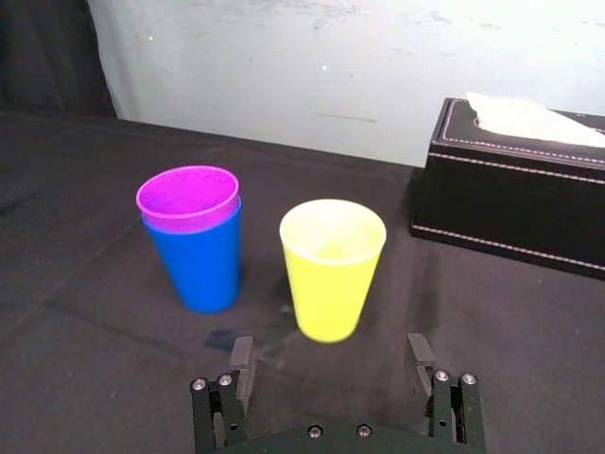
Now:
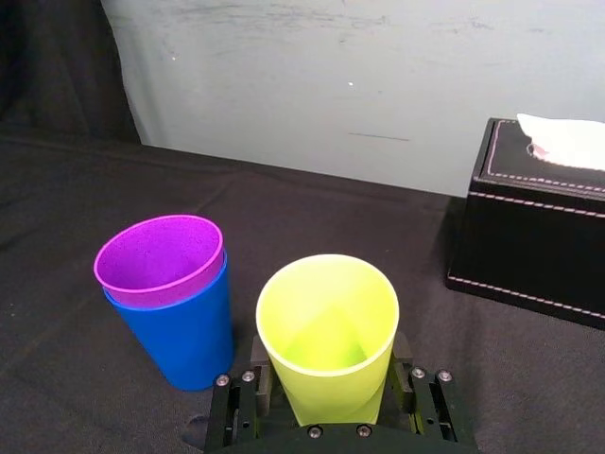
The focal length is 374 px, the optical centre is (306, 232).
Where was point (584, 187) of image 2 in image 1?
[513, 148]
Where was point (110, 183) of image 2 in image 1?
[102, 153]
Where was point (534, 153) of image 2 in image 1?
[479, 125]
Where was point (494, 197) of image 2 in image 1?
[448, 156]
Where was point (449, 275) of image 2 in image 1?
[413, 225]
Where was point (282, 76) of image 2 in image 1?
[259, 59]
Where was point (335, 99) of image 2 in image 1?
[309, 82]
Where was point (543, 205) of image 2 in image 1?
[483, 162]
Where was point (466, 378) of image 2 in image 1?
[425, 297]
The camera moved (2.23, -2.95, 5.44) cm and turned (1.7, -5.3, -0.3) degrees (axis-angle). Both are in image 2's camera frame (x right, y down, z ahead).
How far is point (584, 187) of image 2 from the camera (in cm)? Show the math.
Same point in image 1: (513, 148)
Lens distortion: small
Corrected for the turn = (513, 148) rotated by (-1.7, 5.3, 0.3) degrees = (560, 156)
Parallax in y = 156 − 187 = -31 px
Pixels from centre = 156 − 232 = -76 px
Depth = (focal length × move down − pixels from centre × move ahead) ÷ parallax = (374 × (-2.95) − (-76) × 5.44) ÷ (-31) = (-1103.3 − (-413.44)) ÷ (-31) = -689.86 ÷ (-31) = 22.3 cm
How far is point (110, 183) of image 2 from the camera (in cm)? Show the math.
Same point in image 1: (102, 153)
Lens distortion: small
Corrected for the turn = (102, 153) rotated by (-1.7, 5.3, 0.3) degrees = (146, 167)
Parallax in x = 146 − 110 = 36 px
Pixels from centre = 146 − 306 = -160 px
Depth = (focal length × move right − pixels from centre × move ahead) ÷ parallax = (374 × 2.23 − (-160) × 5.44) ÷ 36 = (834.02 − (-870.4)) ÷ 36 = 1704.42 ÷ 36 = 47.3 cm
